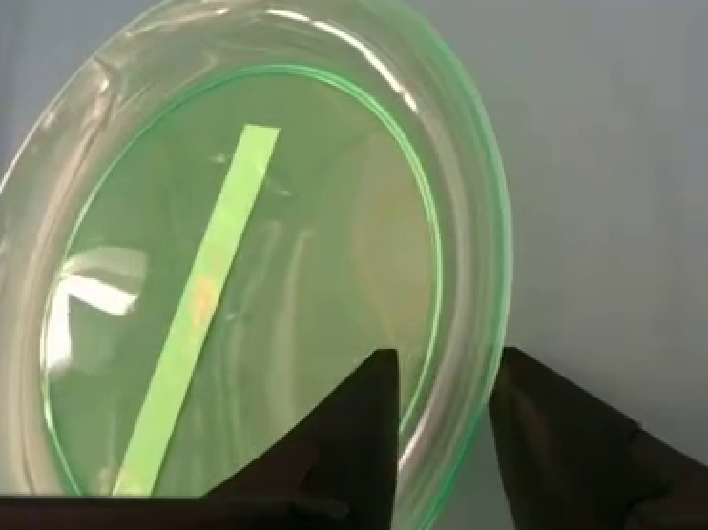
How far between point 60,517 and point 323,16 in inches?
5.01

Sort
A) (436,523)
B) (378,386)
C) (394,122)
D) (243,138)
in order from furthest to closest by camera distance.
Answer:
(243,138), (394,122), (436,523), (378,386)

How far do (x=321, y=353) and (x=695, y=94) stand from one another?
0.271 feet

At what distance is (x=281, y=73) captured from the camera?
0.149 metres

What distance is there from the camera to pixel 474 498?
10.4 cm

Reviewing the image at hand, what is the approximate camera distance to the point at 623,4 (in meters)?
0.107

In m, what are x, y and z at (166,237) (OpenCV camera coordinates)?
(-0.046, -0.007, 0.157)

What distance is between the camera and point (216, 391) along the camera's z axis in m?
0.139

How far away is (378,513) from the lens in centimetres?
7.3

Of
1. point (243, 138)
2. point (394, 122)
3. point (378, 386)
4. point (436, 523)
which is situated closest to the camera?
point (378, 386)

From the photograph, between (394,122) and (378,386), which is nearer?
(378,386)

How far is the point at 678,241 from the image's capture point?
9.5 cm

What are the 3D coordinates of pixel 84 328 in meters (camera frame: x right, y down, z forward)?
(-0.070, 0.017, 0.165)

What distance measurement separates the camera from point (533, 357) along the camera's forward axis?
4.04 inches

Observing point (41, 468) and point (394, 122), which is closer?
point (394, 122)

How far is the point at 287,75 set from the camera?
148 millimetres

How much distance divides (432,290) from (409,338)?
0.40 inches

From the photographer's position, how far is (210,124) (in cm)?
15.8

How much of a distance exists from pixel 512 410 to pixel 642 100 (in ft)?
0.187

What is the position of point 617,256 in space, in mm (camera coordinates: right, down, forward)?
(43, -1, 99)

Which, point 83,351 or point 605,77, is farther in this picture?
point 83,351

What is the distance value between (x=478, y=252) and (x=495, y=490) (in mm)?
42

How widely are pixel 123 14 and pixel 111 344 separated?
9.8 centimetres
